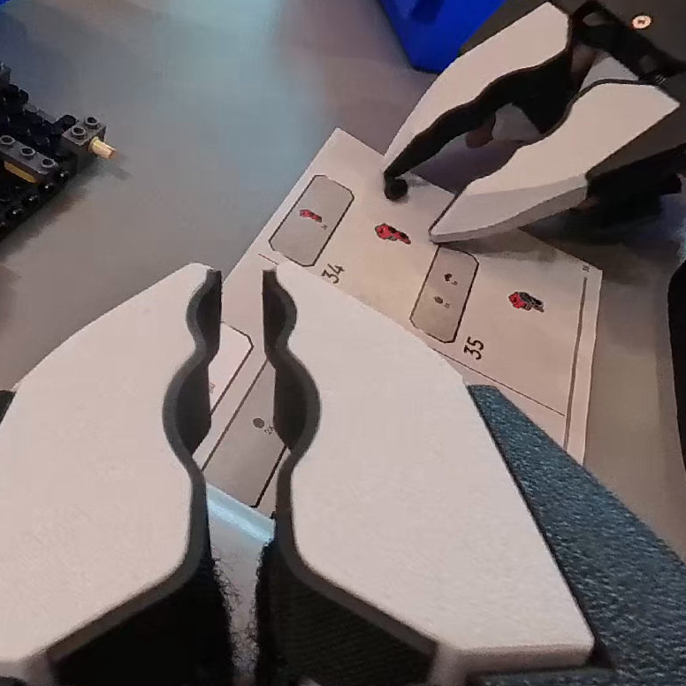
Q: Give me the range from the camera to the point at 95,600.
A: The point at 95,600 sits 0.067 metres from the camera.
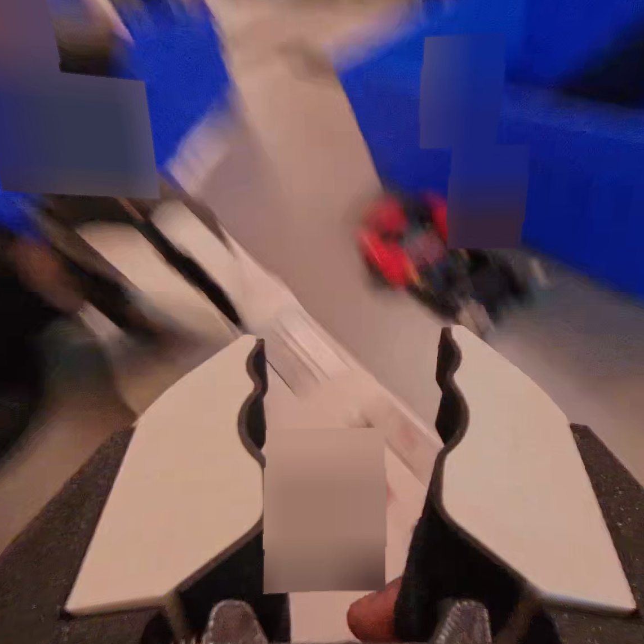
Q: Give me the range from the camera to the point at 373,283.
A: The point at 373,283 sits 0.326 metres from the camera.
